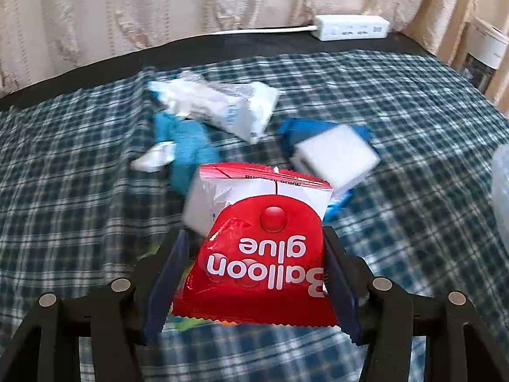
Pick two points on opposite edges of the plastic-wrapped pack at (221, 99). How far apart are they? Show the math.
Real size: about 11.6 cm
Opposite edges: (168, 79), (270, 118)
Size in the image = sqrt((270 - 168)^2 + (118 - 79)^2) = 109 px
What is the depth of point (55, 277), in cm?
16.1
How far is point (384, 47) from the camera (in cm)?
46.4
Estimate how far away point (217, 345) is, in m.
0.14
